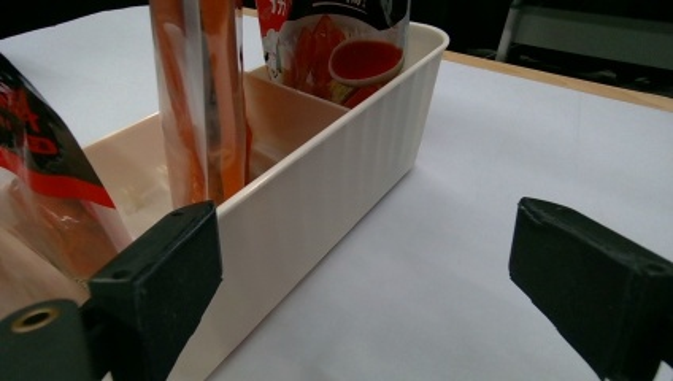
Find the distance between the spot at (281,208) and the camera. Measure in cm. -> 12.9 cm from the camera.
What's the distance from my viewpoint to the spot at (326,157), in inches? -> Around 5.4 in.
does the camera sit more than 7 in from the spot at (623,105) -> yes
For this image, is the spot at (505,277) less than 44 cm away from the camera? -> yes
